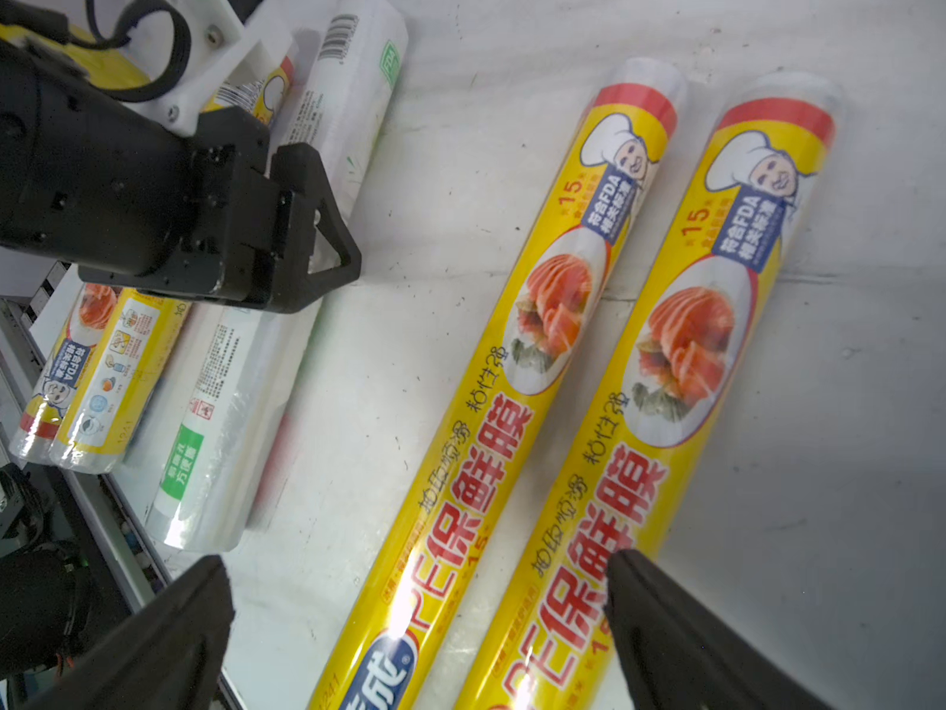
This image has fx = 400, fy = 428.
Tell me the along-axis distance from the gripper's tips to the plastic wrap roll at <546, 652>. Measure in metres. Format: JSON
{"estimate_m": 0.017}

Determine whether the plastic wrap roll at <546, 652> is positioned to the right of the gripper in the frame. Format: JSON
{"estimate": true}

